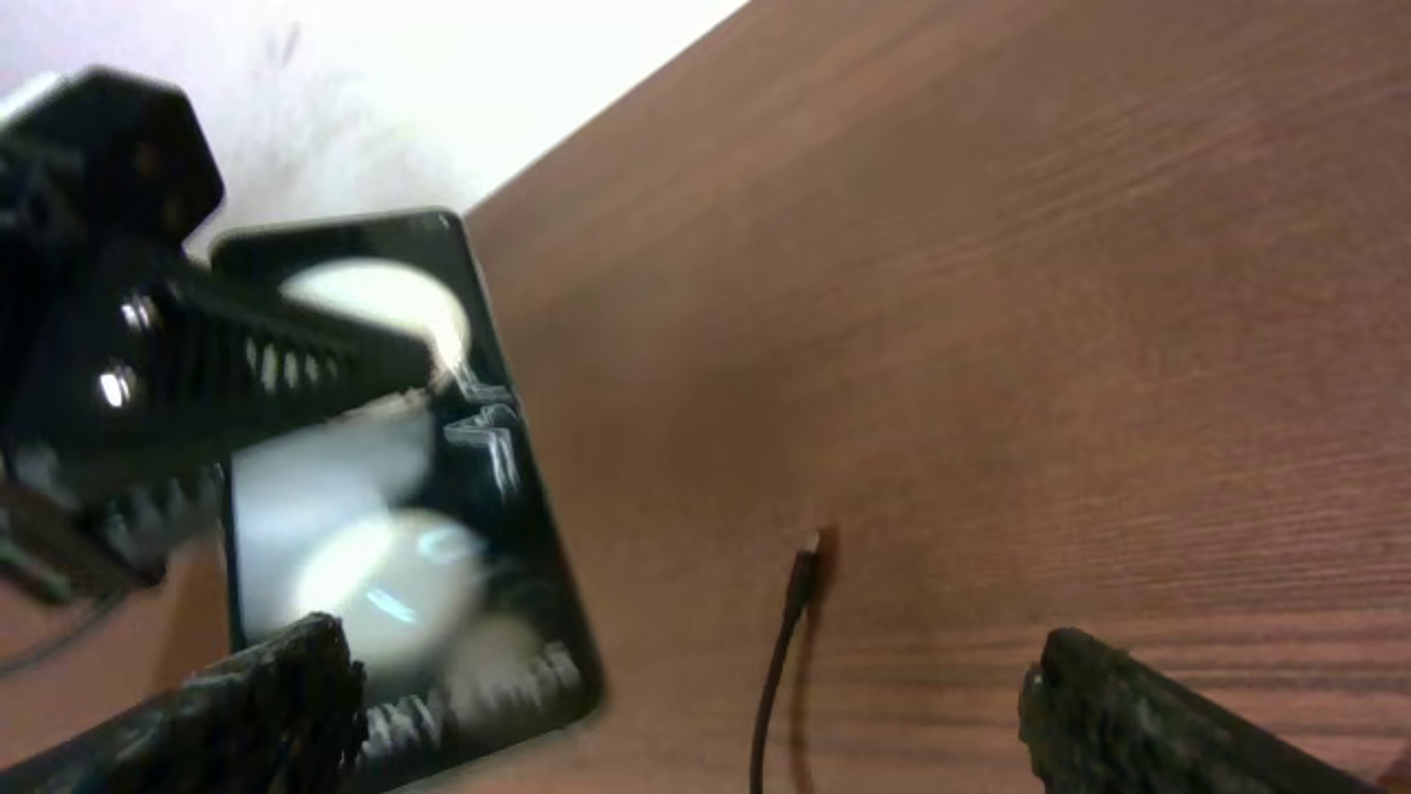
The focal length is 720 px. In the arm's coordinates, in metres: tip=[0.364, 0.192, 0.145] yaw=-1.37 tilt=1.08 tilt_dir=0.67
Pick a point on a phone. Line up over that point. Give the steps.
Phone: at (389, 519)
Spot straight below the gripper: (1058, 715)
Offset right in the image ≈ -0.097 m
Offset up in the image ≈ 0.038 m
Image right, in the arm's axes = (cos(yaw), sin(yaw)) = (cos(-1.37), sin(-1.37)) = (0.199, -0.980)
Image up, in the arm's axes = (-sin(yaw), cos(yaw)) = (0.980, 0.199)
Move = offset right × image right + offset up × image up = -0.097 × (0.199, -0.980) + 0.038 × (0.980, 0.199) = (0.018, 0.103) m
Goal = tip + move = (0.364, 0.192) + (0.018, 0.103) = (0.382, 0.295) m
Length of the move = √(0.018² + 0.103²) = 0.105 m
Lined up before the move (within 0.02 m)? 0.105 ≥ 0.02, so no
